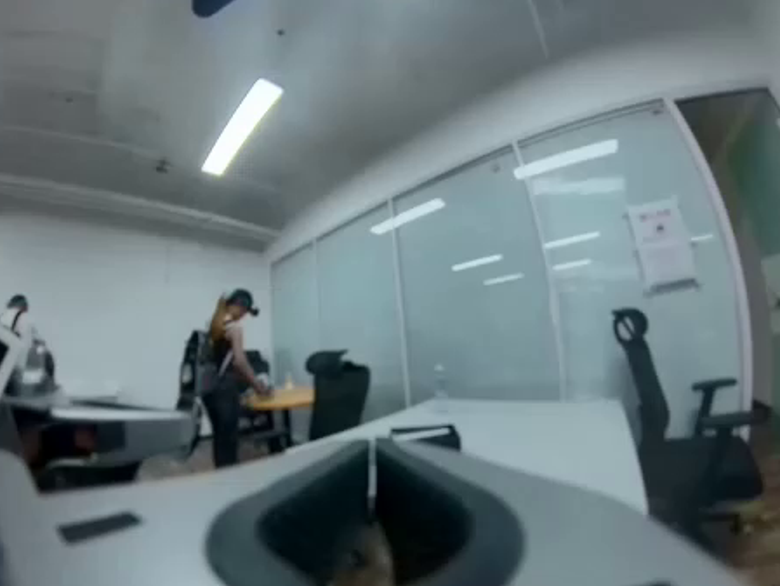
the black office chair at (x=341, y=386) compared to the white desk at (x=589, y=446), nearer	The white desk.
